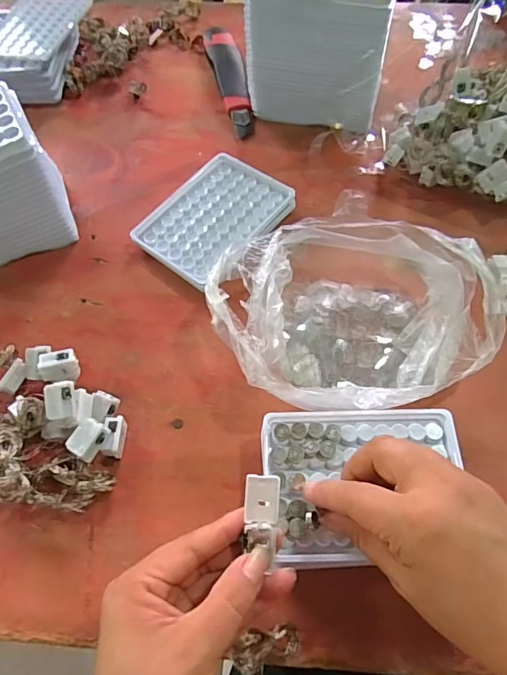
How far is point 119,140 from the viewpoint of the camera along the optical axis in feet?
1.675

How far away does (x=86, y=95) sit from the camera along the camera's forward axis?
0.548 m

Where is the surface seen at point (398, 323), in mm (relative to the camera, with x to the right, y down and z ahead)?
(121, -11, 396)

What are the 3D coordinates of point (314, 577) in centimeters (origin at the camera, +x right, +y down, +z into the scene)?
(4.0, 15.8, 31.2)

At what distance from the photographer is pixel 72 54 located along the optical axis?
55.9 centimetres

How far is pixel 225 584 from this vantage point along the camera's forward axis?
9.53 inches

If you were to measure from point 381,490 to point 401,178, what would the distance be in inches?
13.27

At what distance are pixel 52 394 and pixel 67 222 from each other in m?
0.183

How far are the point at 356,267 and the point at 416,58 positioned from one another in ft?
1.043

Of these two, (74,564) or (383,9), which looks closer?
(74,564)

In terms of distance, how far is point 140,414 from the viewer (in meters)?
0.367

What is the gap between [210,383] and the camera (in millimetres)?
379

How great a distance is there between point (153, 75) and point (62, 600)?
54.3 centimetres

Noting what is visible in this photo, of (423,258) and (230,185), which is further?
(230,185)

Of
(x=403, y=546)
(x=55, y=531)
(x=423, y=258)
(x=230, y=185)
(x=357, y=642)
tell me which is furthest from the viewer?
(x=230, y=185)

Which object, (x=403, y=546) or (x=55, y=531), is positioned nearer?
(x=403, y=546)

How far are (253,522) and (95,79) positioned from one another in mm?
533

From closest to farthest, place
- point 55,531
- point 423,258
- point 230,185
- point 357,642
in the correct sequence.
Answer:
1. point 357,642
2. point 55,531
3. point 423,258
4. point 230,185

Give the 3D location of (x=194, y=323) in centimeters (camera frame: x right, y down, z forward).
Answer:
(-5.0, -1.2, 40.6)

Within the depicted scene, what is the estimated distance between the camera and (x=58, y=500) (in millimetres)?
325

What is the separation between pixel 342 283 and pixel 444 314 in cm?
9.2

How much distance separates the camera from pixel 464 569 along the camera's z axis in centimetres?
21.9

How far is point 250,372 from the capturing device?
0.329 m
